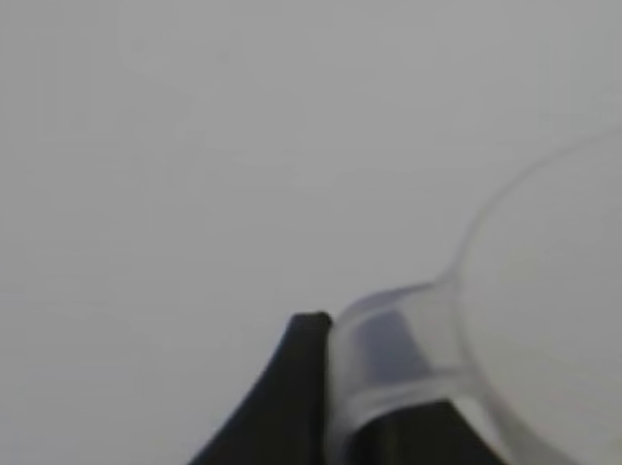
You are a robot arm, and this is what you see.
what depth is pixel (123, 62) at
Roughly 48.4 cm
If I'm looking through this camera, how far away is pixel (209, 236)?
Roughly 49.0 cm
the depth at pixel (187, 290)?
Roughly 49.1 cm
How far is pixel (252, 193) from where the picture was taken?
Roughly 48.8 cm
How much distance separates the camera from pixel (279, 118)?
Roughly 48.6 cm
Let me know the depth of pixel (393, 91).
Roughly 48.4 cm
